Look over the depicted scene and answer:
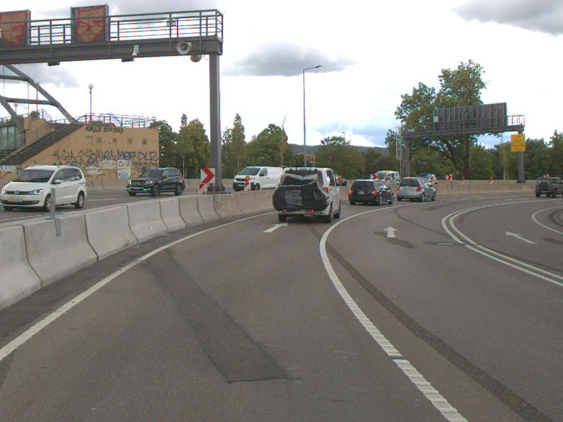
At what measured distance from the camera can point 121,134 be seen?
58.4 metres

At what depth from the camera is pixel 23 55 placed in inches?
1213

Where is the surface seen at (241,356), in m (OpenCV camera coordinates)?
(-0.36, 1.24, 7.01)

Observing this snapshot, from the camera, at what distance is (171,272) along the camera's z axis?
12580mm

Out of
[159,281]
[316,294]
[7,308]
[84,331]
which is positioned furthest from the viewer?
[159,281]

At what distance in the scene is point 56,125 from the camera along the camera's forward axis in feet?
202

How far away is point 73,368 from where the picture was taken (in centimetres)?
632

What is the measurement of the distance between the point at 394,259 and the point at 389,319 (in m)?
6.98

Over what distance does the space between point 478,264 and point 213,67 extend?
55.1 feet

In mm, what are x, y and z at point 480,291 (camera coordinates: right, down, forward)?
(2874, 1118, 11479)

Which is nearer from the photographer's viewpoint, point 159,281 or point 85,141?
point 159,281

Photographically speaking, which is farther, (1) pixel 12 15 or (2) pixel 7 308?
(1) pixel 12 15

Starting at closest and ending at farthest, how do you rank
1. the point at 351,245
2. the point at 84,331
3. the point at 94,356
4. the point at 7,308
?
the point at 94,356 < the point at 84,331 < the point at 7,308 < the point at 351,245

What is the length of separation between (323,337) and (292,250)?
9.26m

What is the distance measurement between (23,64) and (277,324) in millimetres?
26117

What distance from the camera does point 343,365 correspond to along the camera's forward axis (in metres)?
6.63

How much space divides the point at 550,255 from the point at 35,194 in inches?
758

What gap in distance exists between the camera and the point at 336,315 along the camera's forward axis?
29.5 ft

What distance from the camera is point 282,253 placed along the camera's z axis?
641 inches

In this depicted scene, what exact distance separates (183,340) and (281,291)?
339 cm

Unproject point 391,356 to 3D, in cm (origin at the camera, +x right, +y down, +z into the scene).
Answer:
(96, 122, 694)

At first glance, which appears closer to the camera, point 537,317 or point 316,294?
point 537,317

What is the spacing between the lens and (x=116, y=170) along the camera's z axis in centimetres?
5811
